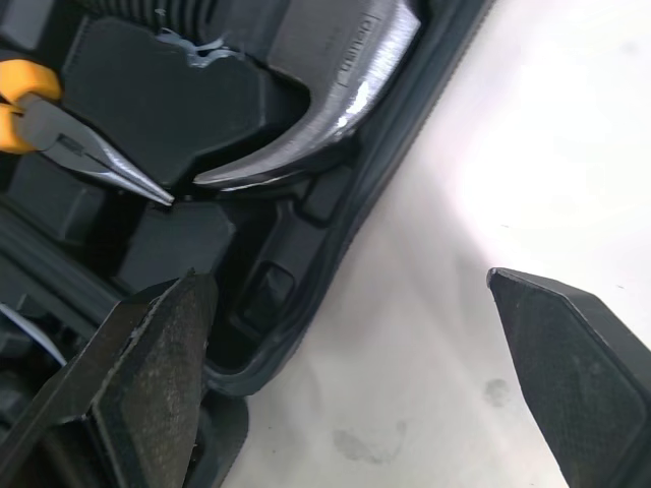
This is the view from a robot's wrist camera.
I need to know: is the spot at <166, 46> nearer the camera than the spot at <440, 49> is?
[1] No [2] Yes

[1]

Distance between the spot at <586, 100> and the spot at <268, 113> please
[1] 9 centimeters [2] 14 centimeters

[1]

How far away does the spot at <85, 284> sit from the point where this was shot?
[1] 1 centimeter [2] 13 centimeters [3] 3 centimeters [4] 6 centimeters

[2]

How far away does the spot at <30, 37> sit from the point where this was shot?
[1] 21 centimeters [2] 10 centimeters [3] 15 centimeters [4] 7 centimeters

[3]

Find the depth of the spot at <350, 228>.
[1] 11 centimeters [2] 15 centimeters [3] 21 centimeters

[1]

